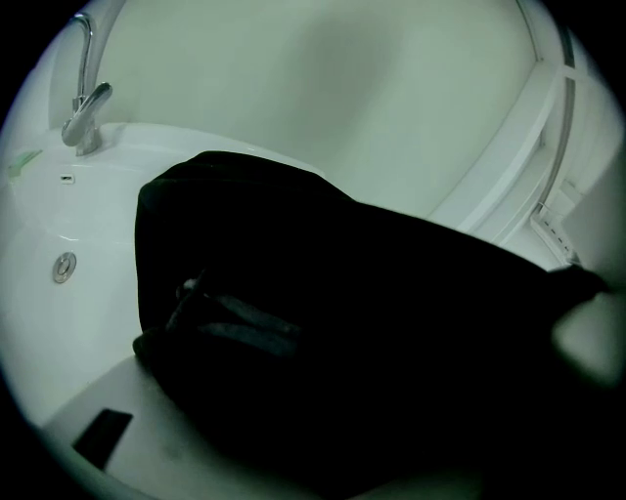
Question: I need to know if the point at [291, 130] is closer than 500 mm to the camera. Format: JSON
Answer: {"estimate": true}

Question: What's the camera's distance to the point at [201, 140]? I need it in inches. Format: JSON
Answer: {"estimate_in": 7.7}

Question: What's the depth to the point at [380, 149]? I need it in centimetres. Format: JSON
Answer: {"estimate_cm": 42.7}

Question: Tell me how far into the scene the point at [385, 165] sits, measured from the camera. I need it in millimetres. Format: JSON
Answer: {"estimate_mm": 477}

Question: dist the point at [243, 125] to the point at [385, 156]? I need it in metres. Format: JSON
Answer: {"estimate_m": 0.465}

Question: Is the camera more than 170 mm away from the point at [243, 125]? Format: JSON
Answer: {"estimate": true}

